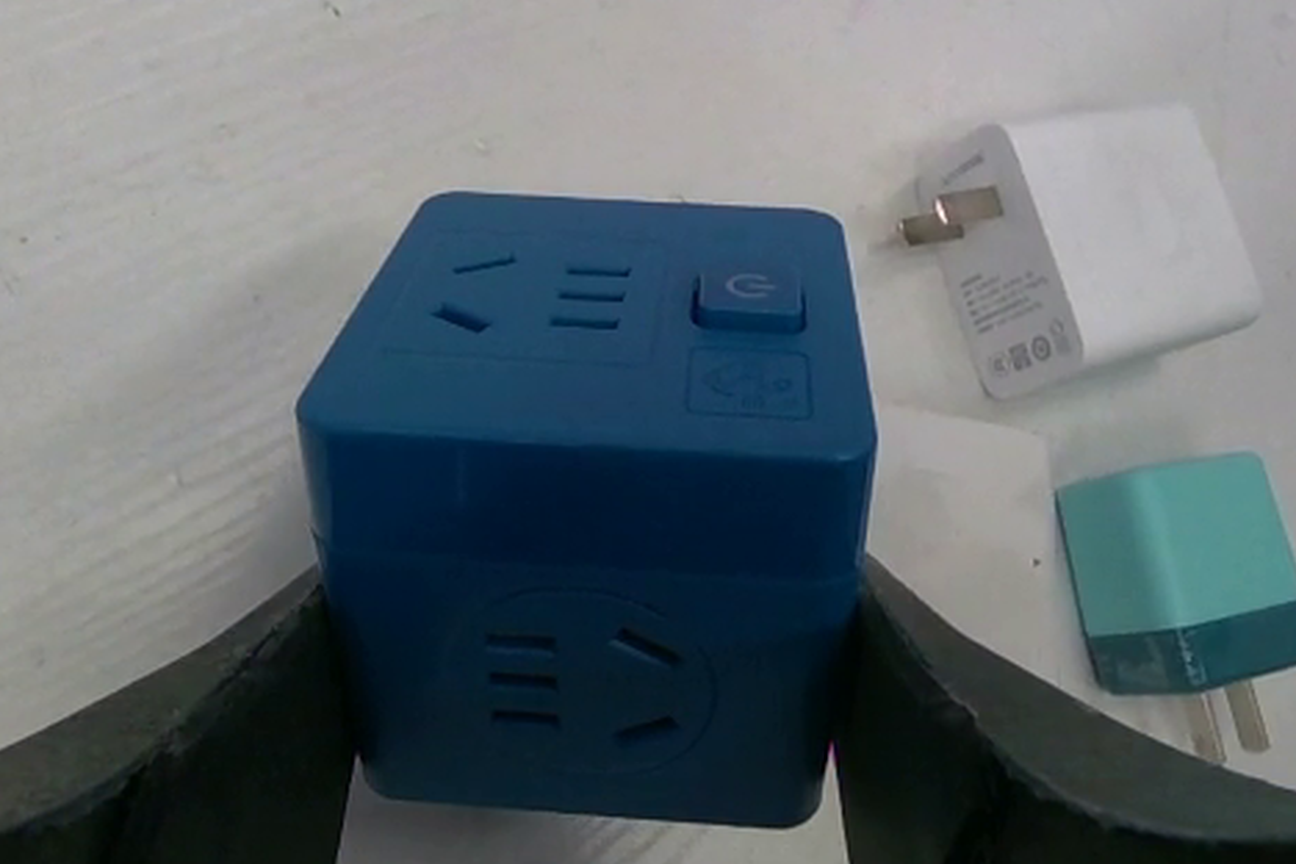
If the robot picked up the white charger at x=1084, y=234, which way would it have to carry it in the image to reach the blue socket cube at x=585, y=414, down or up?
a. down b. up
a
For a robot that picked up the blue socket cube at x=585, y=414, which way would it carry it to reach the white charger at x=1084, y=234, left or right in the frame?
a. right b. left
a
Is the width of the blue socket cube at x=585, y=414 over 0.03 m?
a. Yes b. No
a
At a 0.1 m opening, is the white charger at x=1084, y=234 narrow enough for the gripper fingers?
a. No b. Yes
b
in this photo, which way does the teal plug at x=1183, y=566 have to slide to end up at the blue socket cube at x=585, y=414: right or left?
a. left b. right
a
